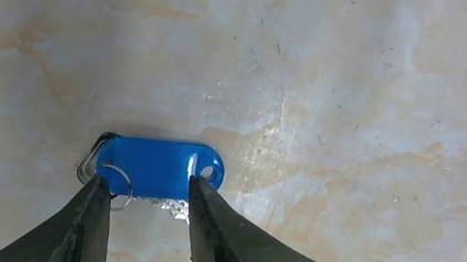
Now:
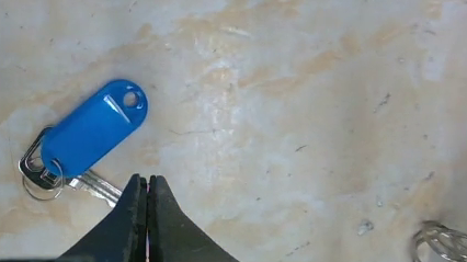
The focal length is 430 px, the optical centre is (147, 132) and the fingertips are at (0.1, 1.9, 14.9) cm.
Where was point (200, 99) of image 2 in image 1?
[446, 224]
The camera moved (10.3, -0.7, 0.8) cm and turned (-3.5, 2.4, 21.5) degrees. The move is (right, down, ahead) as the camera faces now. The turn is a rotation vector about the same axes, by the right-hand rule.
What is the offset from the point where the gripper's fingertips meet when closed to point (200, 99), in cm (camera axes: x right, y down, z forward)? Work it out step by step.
In image 1: (446, 224)
Lens distortion: small
Without the rotation = (446, 224) rotated by (3.5, -2.4, -21.5) degrees = (427, 87)
Shift in x = 427 - 200 = 227 px
Pixels from centre = 427 - 147 = 280 px
Depth = (focal length * move right - pixels from centre * move ahead) / shift = (430 * 10.3 - 280 * 0.8) / 227 = (4429 - 224) / 227 = 4205 / 227 = 18.5 cm
Right of the camera = (x - centre x) * depth / focal length = (200 - 147) * 18.5 / 430 = 2.3 cm
Down from the camera = (y - centre y) * depth / focal length = (99 - 132) * 18.5 / 430 = -1.4 cm
Offset = (right, down, depth) - fingertips = (2.3, -1.4, 18.5) - (0.1, 1.9, 14.9) = (2.2, -3.3, 3.6) cm
Between the fingers? no
